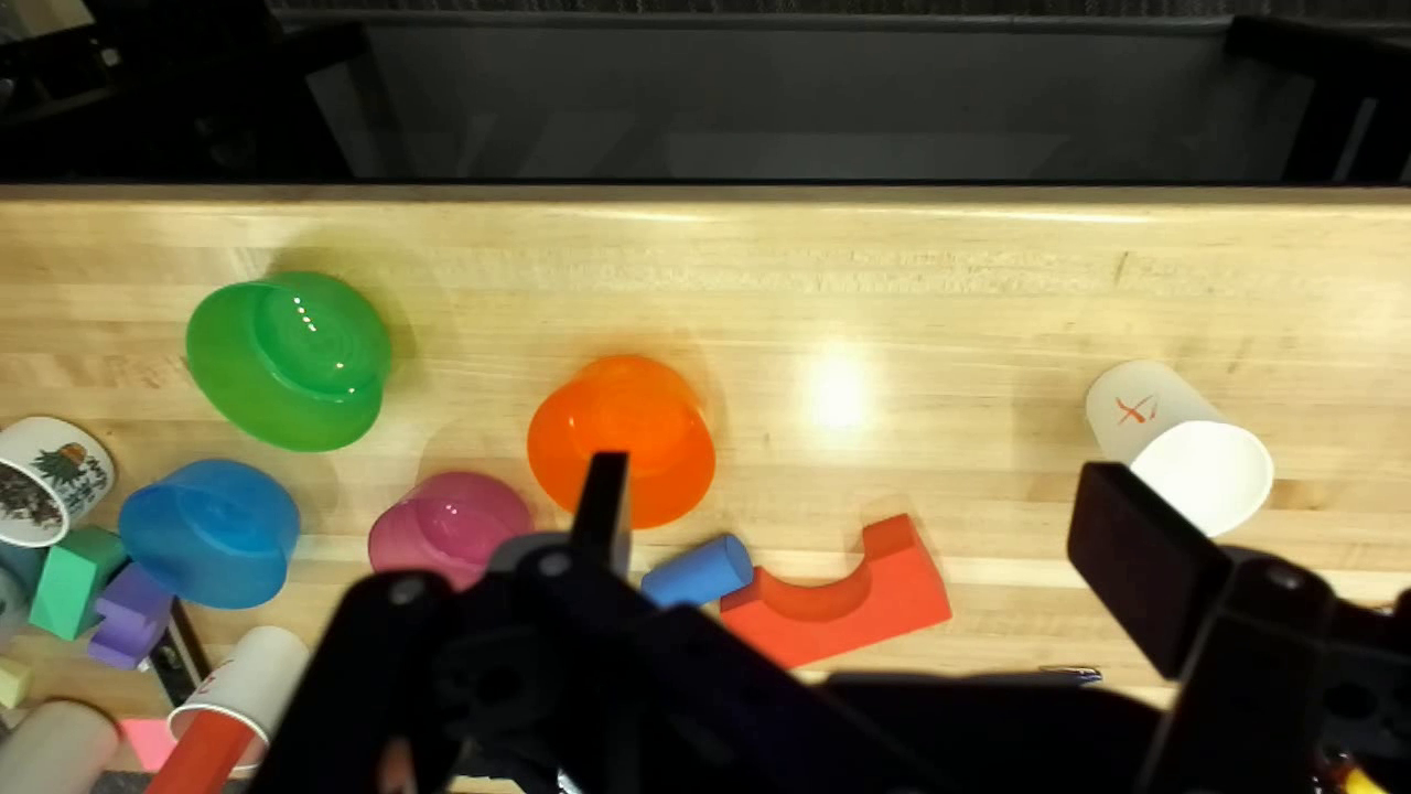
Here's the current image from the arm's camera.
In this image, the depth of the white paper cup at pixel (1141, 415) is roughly 44.9cm.
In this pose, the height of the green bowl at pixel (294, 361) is 3.6cm.
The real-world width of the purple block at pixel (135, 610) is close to 5.1cm.
